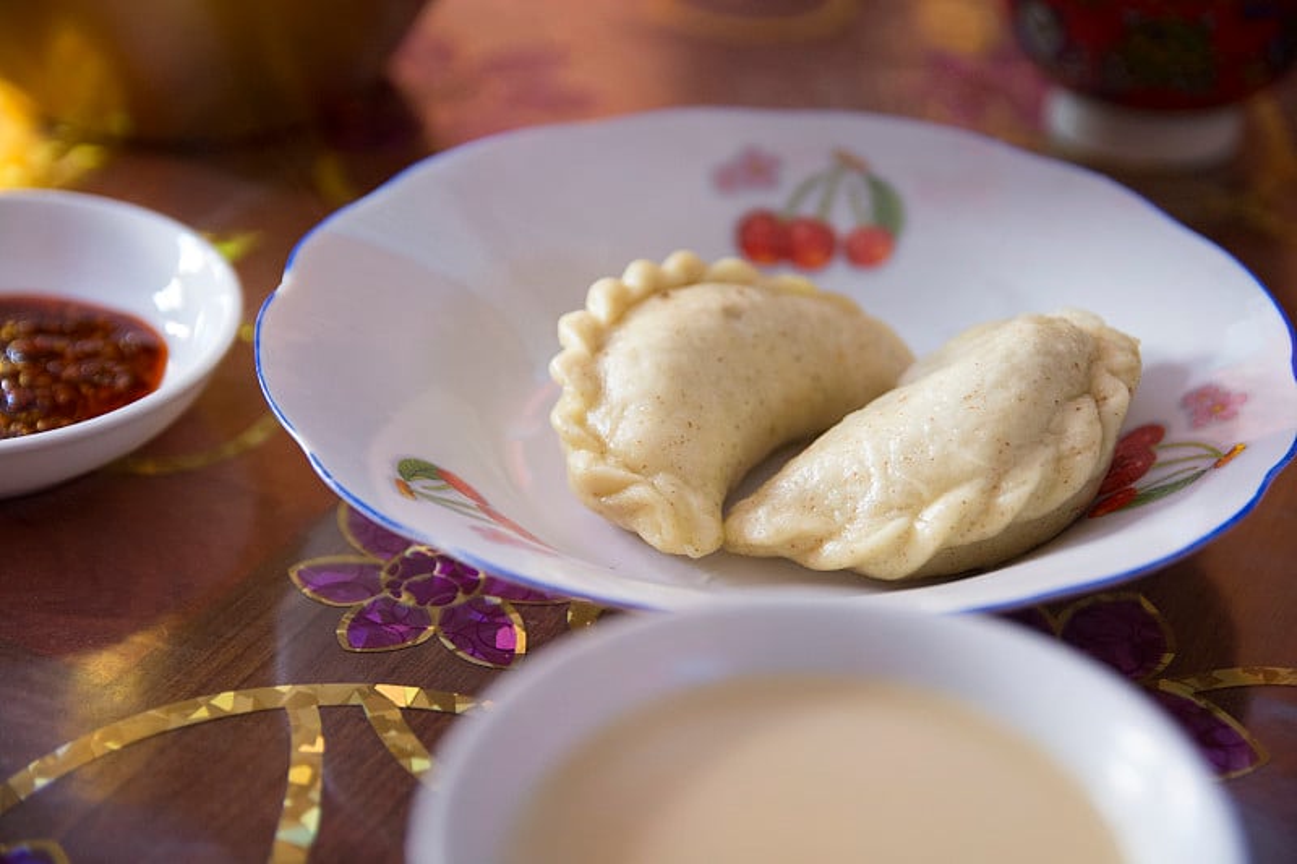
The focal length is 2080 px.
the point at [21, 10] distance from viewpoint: 545 millimeters.
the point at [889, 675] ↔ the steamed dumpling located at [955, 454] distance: 90 millimeters.
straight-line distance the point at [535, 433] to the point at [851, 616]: 151 millimeters.
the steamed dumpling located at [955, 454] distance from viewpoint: 416 millimeters.
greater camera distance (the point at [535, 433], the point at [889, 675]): The point at [535, 433].
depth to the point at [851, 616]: 337 millimeters.
